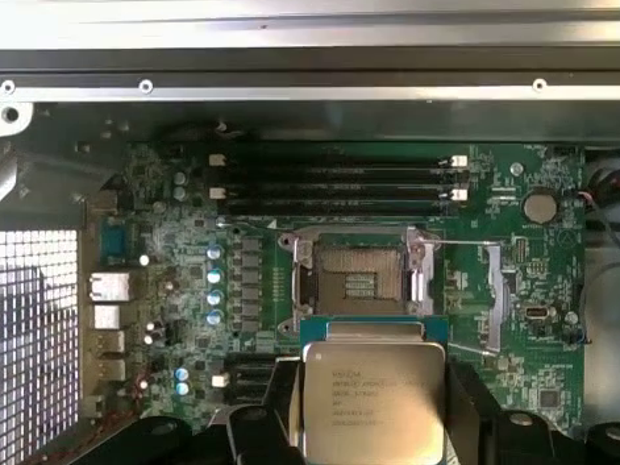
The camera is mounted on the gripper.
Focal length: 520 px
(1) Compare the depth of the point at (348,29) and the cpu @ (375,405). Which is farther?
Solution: the point at (348,29)
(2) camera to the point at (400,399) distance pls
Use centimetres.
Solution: 13.7 centimetres
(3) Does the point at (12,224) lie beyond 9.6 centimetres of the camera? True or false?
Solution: true
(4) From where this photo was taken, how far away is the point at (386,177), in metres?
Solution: 0.326 metres
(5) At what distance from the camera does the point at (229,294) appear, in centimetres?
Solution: 33.6 centimetres
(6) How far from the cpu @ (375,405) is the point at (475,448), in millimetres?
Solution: 32 millimetres
